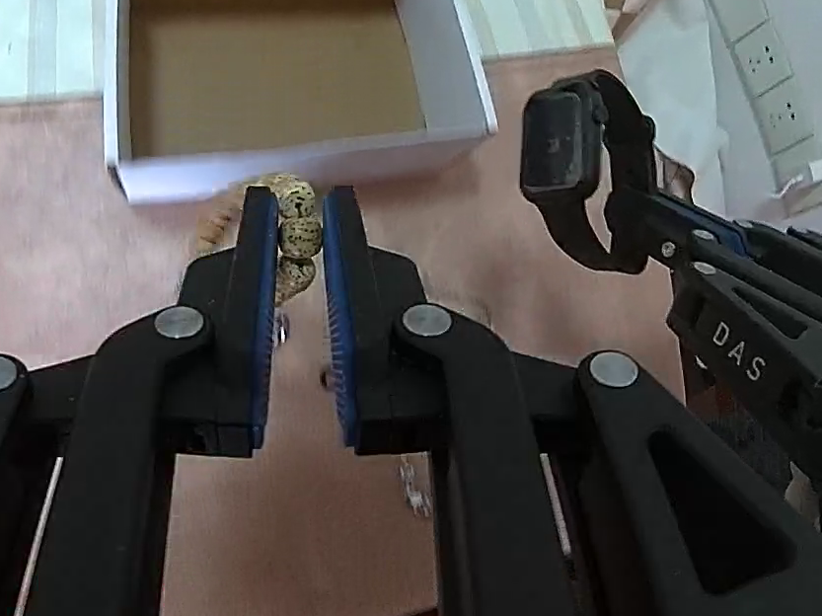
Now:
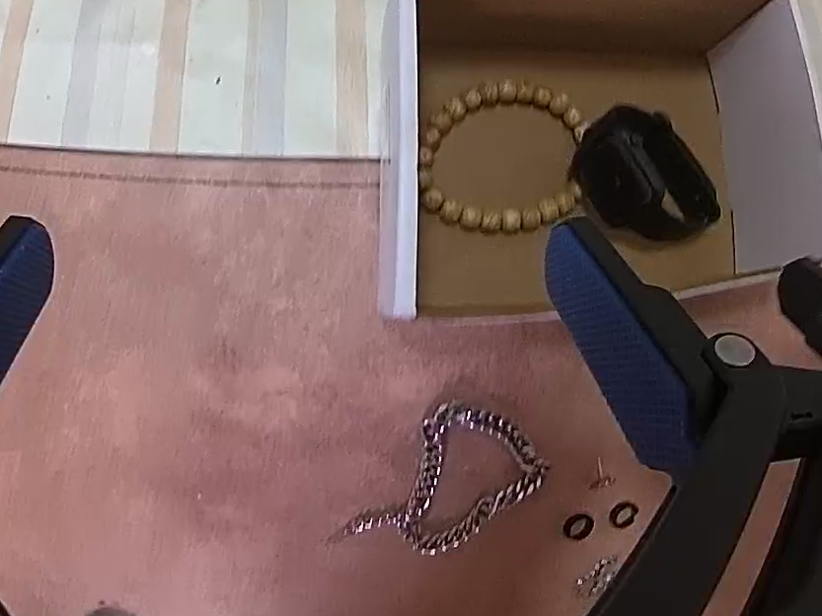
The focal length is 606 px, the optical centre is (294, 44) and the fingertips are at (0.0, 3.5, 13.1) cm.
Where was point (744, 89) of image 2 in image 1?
[417, 20]
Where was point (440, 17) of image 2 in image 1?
out of view
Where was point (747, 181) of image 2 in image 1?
[432, 91]
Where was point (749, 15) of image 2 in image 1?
out of view
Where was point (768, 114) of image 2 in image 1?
[433, 34]
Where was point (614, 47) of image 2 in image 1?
[316, 2]
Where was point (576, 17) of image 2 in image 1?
out of view
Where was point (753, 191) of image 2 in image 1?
[436, 98]
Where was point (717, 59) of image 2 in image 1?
[400, 1]
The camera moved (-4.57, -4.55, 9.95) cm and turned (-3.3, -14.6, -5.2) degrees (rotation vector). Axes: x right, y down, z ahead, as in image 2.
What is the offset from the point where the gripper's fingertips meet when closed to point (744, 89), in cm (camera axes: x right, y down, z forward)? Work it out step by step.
Match in image 1: (417, 20)
Lens distortion: too large to triangulate
Estimated depth ~ 22.5 cm
Right of the camera ~ 20.9 cm
Down from the camera ~ 2.1 cm
Offset = (right, down, depth) - fingertips = (20.9, 2.1, 22.5) - (0.0, 3.5, 13.1) = (20.9, -1.4, 9.4) cm
Between the fingers? no
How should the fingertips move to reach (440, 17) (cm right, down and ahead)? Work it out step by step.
Match in image 1: out of view, so can't triangulate
Estimated depth ~ 23.9 cm
Right of the camera = (x - centre x) * depth / focal length = (440 - 294) * 23.9 / 606 = 5.8 cm
Down from the camera = (y - centre y) * depth / focal length = (17 - 44) * 23.9 / 606 = -1.1 cm
Offset = (right, down, depth) - fingertips = (5.8, -1.1, 23.9) - (0.0, 3.5, 13.1) = (5.8, -4.6, 10.8) cm
Between the fingers? no
